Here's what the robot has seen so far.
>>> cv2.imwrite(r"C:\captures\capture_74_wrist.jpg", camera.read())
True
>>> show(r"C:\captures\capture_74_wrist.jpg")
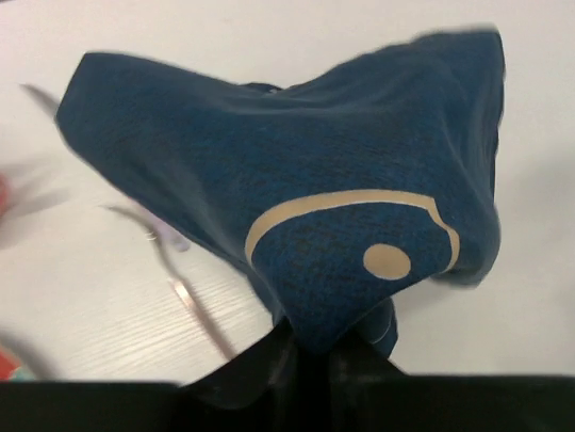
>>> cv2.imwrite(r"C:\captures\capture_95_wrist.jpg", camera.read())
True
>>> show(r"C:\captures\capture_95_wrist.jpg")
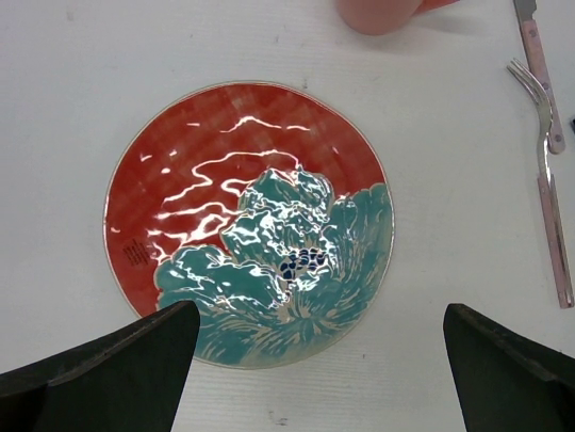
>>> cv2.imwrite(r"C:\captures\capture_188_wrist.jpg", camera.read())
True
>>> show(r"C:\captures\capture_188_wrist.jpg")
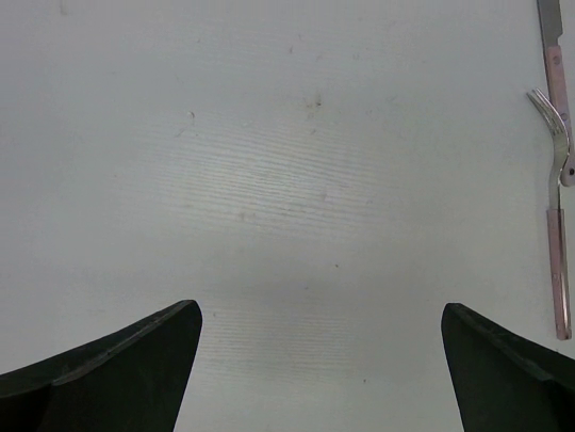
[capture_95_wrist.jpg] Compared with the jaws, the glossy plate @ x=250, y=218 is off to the left.
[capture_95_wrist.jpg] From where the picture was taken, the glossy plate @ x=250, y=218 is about 0.33 m away.
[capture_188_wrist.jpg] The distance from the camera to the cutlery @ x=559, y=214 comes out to 0.36 m.
